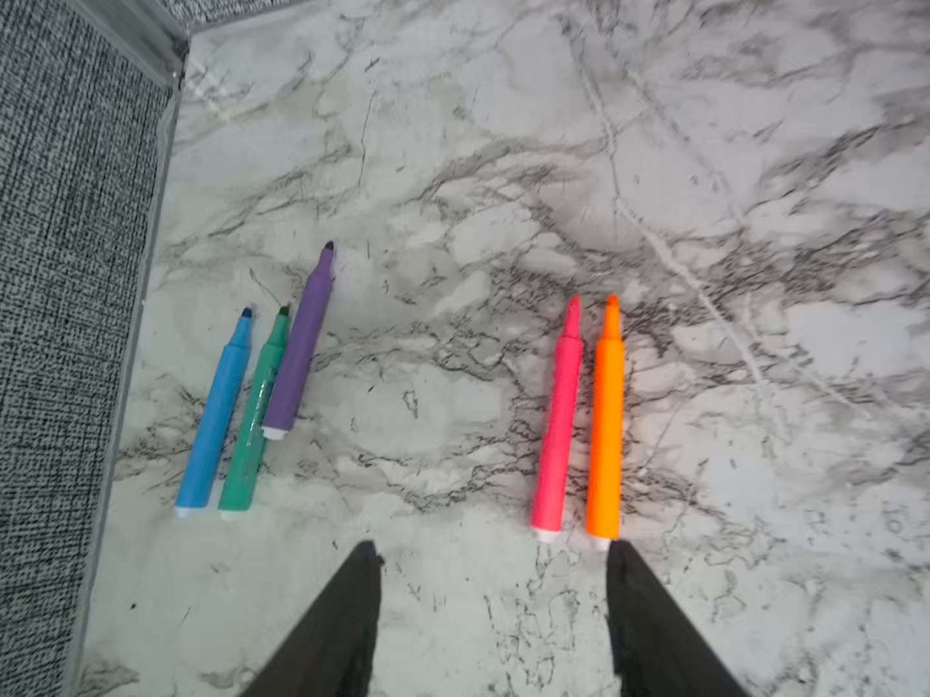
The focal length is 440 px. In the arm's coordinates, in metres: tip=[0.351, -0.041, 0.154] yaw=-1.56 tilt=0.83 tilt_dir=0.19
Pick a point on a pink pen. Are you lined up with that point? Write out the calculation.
Pink pen: pixel (553, 461)
Going straight down, the gripper lands at: (539, 516)
Error right in the image ≈ 0.008 m
Error up in the image ≈ 0.024 m
Image right, in the arm's axes = (cos(yaw), sin(yaw)) = (cos(-1.56), sin(-1.56)) = (0.011, -1.000)
Image up, in the arm's axes = (-sin(yaw), cos(yaw)) = (1.000, 0.011)
Move = error right × image right + error up × image up = 0.008 × (0.011, -1.000) + 0.024 × (1.000, 0.011) = (0.024, -0.008) m
Goal = tip + move = (0.351, -0.041) + (0.024, -0.008) = (0.375, -0.049) m
Length of the move = √(0.024² + (-0.008)²) = 0.025 m
Lined up (within 0.02 m)? 0.025 ≥ 0.02, so no
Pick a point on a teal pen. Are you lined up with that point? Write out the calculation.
Teal pen: pixel (245, 466)
Going straight down, the gripper lands at: (539, 516)
Error right in the image ≈ -0.174 m
Error up in the image ≈ 0.023 m
Image right, in the arm's axes = (cos(yaw), sin(yaw)) = (cos(-1.56), sin(-1.56)) = (0.011, -1.000)
Image up, in the arm's axes = (-sin(yaw), cos(yaw)) = (1.000, 0.011)
Move = error right × image right + error up × image up = -0.174 × (0.011, -1.000) + 0.023 × (1.000, 0.011) = (0.021, 0.174) m
Goal = tip + move = (0.351, -0.041) + (0.021, 0.174) = (0.372, 0.133) m
Length of the move = √(0.021² + 0.174²) = 0.175 m
Lined up (within 0.02 m)? 0.175 ≥ 0.02, so no
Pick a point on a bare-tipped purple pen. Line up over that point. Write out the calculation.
Bare-tipped purple pen: pixel (305, 328)
Going straight down, the gripper lands at: (539, 516)
Error right in the image ≈ -0.143 m
Error up in the image ≈ 0.101 m
Image right, in the arm's axes = (cos(yaw), sin(yaw)) = (cos(-1.56), sin(-1.56)) = (0.011, -1.000)
Image up, in the arm's axes = (-sin(yaw), cos(yaw)) = (1.000, 0.011)
Move = error right × image right + error up × image up = -0.143 × (0.011, -1.000) + 0.101 × (1.000, 0.011) = (0.099, 0.144) m
Goal = tip + move = (0.351, -0.041) + (0.099, 0.144) = (0.450, 0.103) m
Length of the move = √(0.099² + 0.144²) = 0.175 m
Lined up to begin with (within 0.02 m)? 0.175 ≥ 0.02, so no
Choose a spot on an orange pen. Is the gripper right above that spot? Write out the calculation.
Orange pen: pixel (610, 350)
Going straight down, the gripper lands at: (539, 516)
Error right in the image ≈ 0.042 m
Error up in the image ≈ 0.077 m
Image right, in the arm's axes = (cos(yaw), sin(yaw)) = (cos(-1.56), sin(-1.56)) = (0.011, -1.000)
Image up, in the arm's axes = (-sin(yaw), cos(yaw)) = (1.000, 0.011)
Move = error right × image right + error up × image up = 0.042 × (0.011, -1.000) + 0.077 × (1.000, 0.011) = (0.077, -0.041) m
Goal = tip + move = (0.351, -0.041) + (0.077, -0.041) = (0.428, -0.082) m
Length of the move = √(0.077² + (-0.041)²) = 0.087 m
Lined up (within 0.02 m)? 0.087 ≥ 0.02, so no
